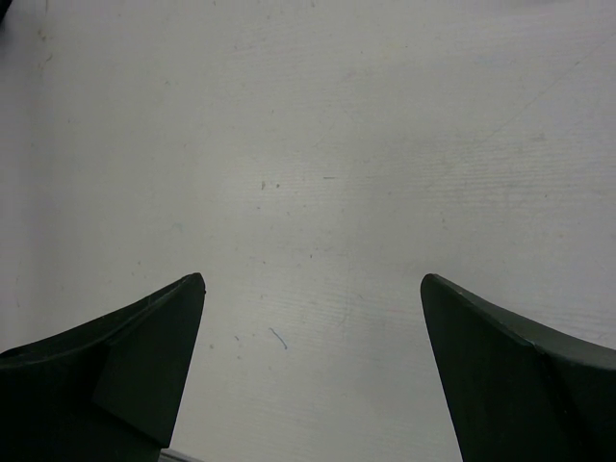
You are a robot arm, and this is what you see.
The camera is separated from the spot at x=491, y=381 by 9 centimeters.
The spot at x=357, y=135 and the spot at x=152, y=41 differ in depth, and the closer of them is the spot at x=357, y=135.
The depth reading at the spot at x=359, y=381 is 30 centimeters.
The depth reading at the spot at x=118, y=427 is 9 centimeters.
